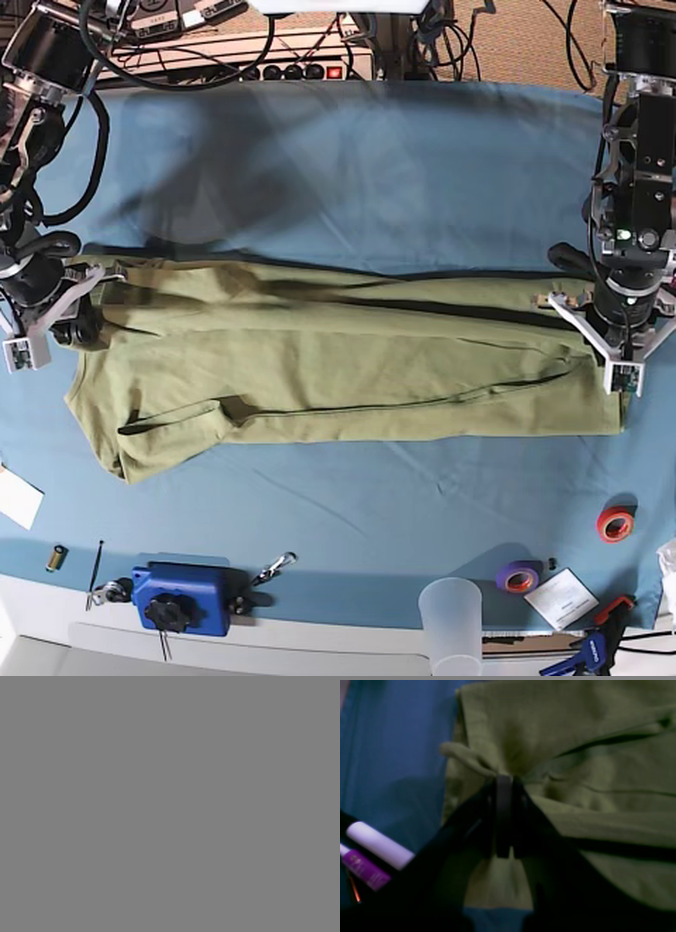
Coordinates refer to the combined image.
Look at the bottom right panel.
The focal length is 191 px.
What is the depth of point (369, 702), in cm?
20.7
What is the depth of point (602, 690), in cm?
15.5
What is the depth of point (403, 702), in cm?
19.8
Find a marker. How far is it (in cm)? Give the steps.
Position in the image: (369, 838)
Opposite edges: (359, 844), (370, 826)
Apparent size = sqrt((370 - 359)^2 + (844 - 826)^2) = 21 px
Real size ≈ 1.8 cm
Distance from the camera = focal length * real size / apparent size = 191 * 1.8 / 21 = 16.4 cm
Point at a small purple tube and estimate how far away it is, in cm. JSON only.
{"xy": [362, 865], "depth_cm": 16.0}
